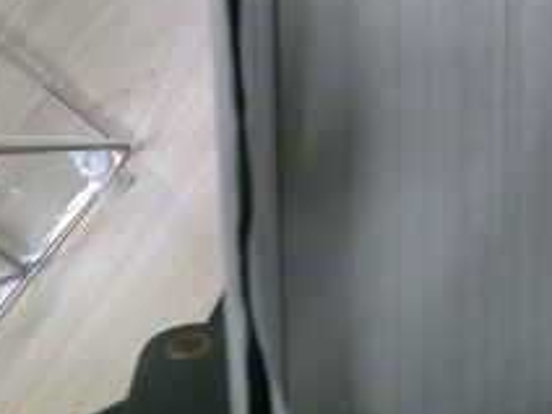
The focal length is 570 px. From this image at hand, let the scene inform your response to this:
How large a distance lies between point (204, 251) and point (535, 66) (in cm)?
24.6

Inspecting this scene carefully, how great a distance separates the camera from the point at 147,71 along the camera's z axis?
0.280 metres

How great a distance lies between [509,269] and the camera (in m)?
0.055

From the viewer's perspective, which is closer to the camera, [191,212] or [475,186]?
[475,186]

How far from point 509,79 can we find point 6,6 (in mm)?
283

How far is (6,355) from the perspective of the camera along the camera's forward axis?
303 mm

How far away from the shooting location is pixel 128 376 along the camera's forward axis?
0.981ft

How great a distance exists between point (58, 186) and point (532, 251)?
0.885 ft

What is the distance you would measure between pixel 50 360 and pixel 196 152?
0.128 meters

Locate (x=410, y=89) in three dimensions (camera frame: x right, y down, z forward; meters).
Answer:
(0.013, -0.012, 0.056)

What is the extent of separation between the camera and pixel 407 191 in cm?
5.7

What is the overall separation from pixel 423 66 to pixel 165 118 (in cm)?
23.8

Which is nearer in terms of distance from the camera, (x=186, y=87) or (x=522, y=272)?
(x=522, y=272)

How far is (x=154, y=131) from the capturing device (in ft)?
0.930

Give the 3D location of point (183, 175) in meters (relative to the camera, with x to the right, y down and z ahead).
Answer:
(-0.043, -0.015, 0.285)

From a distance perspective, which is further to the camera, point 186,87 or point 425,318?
point 186,87

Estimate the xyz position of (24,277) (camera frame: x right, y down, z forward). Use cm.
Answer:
(-12.0, 3.4, 29.8)

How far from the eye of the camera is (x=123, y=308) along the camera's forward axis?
29.5 centimetres

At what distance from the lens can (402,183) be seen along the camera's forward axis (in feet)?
0.186

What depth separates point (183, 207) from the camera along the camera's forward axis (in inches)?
11.28
